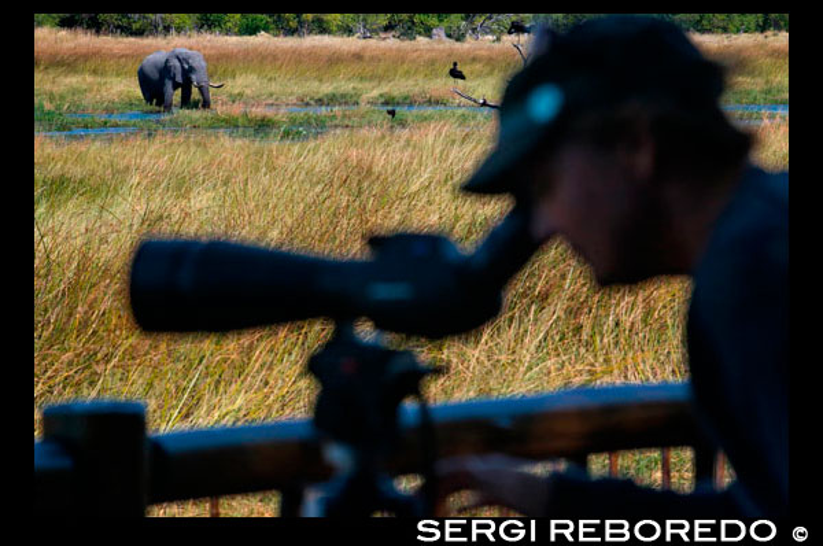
Judging from the image, the spotting scope is about 0.37 m long.
In this image, the depth of the black cap seen at <591, 87> is roughly 1.54 m.
